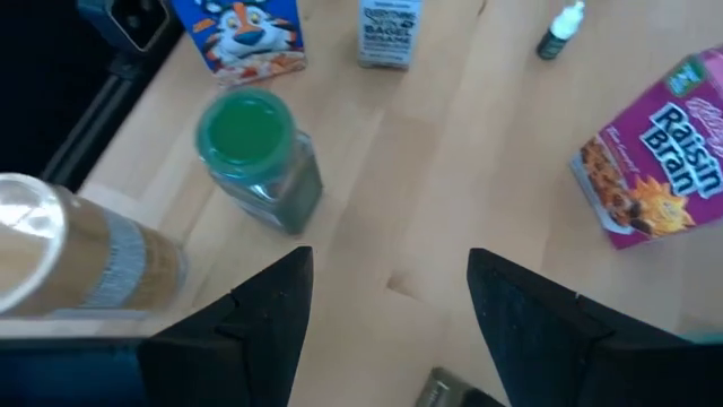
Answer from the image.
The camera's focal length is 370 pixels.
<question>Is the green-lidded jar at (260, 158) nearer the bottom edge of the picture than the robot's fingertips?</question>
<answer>No</answer>
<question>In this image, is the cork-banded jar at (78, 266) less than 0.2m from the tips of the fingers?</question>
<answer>Yes</answer>
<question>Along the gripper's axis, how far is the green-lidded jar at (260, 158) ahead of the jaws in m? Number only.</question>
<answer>0.060</answer>
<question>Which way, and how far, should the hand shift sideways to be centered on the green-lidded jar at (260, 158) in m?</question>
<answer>left: 0.053</answer>
